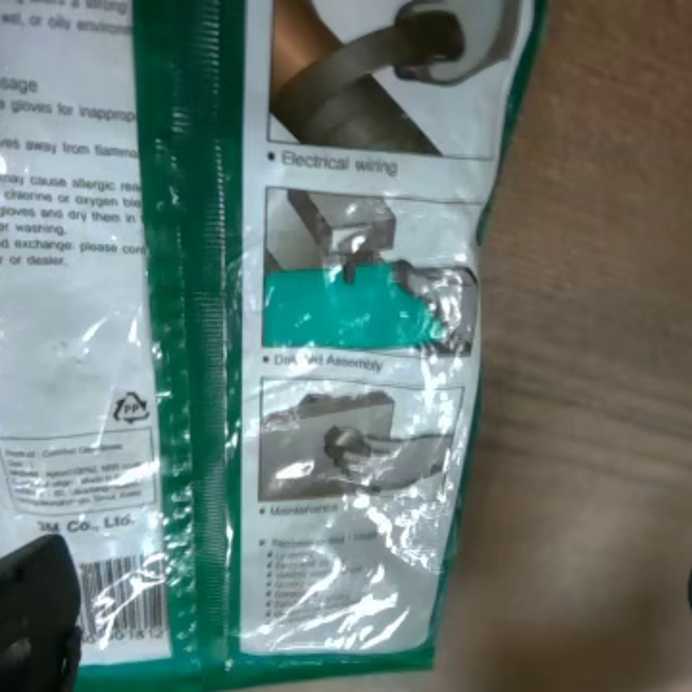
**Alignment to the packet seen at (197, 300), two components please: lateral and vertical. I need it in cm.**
left 4.2, up 2.0

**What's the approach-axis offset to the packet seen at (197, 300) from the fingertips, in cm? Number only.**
5.9

